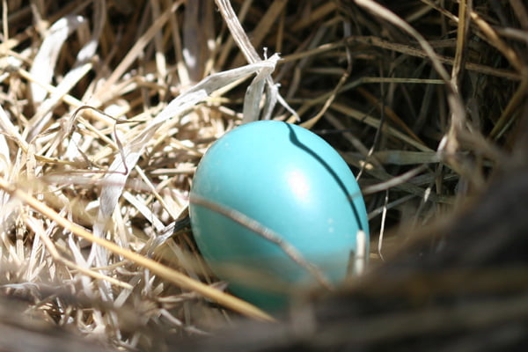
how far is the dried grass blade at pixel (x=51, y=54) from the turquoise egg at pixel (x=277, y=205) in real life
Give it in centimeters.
Approximately 5.3 cm.
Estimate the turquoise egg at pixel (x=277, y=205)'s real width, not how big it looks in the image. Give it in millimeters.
Probably around 21 mm.
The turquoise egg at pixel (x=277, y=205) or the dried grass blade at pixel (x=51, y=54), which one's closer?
Should be the turquoise egg.
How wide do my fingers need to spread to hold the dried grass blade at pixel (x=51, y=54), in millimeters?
Best guess: 3 mm.
